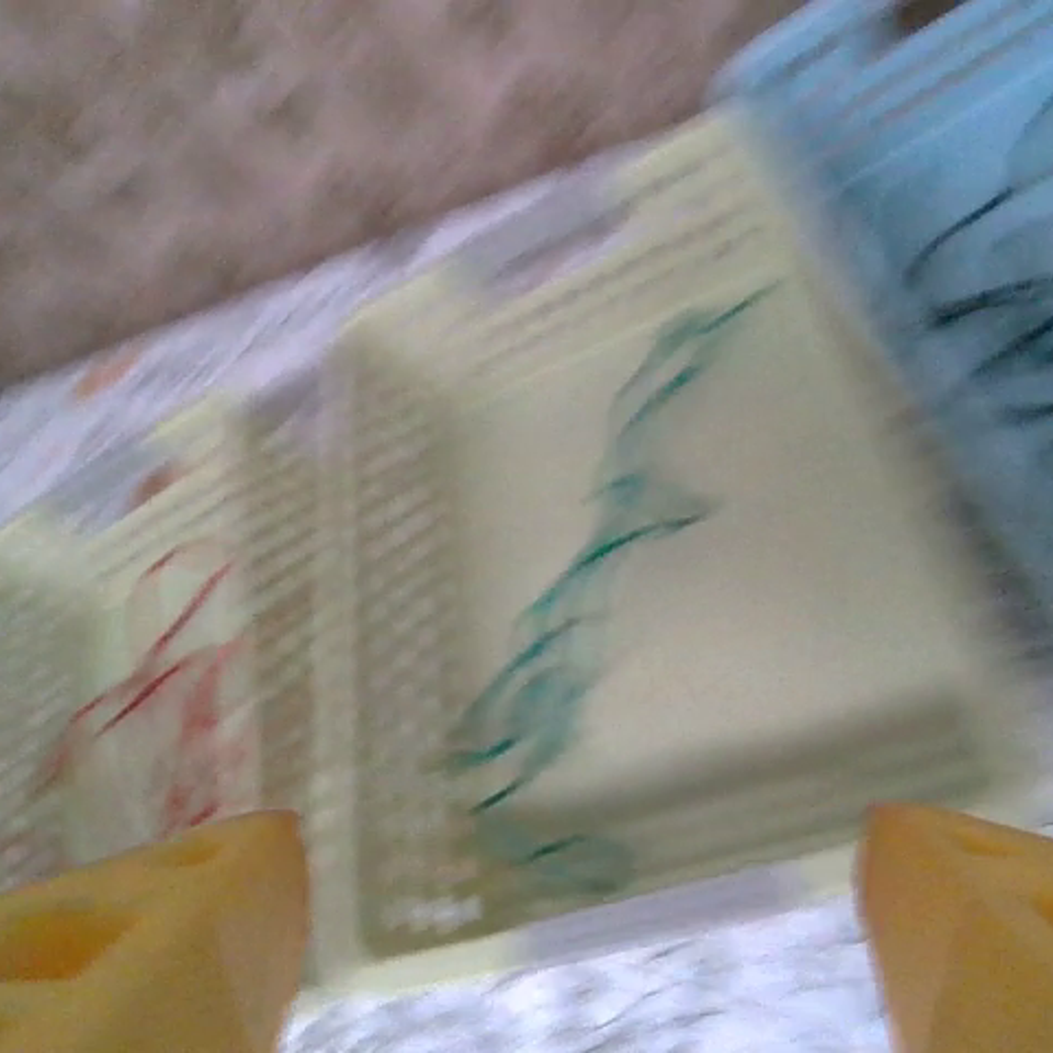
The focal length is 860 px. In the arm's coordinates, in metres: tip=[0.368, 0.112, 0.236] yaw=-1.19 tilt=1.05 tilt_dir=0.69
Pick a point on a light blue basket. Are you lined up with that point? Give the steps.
Light blue basket: at (911, 130)
Where the gripper would land if lowered vertically: (916, 962)
Error right in the image ≈ 0.072 m
Error up in the image ≈ 0.341 m
Image right, in the arm's axes = (cos(yaw), sin(yaw)) = (cos(-1.19), sin(-1.19)) = (0.372, -0.928)
Image up, in the arm's axes = (-sin(yaw), cos(yaw)) = (0.928, 0.372)
Move = error right × image right + error up × image up = 0.072 × (0.372, -0.928) + 0.341 × (0.928, 0.372) = (0.343, 0.060) m
Goal = tip + move = (0.368, 0.112) + (0.343, 0.060) = (0.711, 0.172) m
Distance to move = √(0.343² + 0.060²) = 0.348 m
Lined up (within 0.02 m)? 0.348 ≥ 0.02, so no
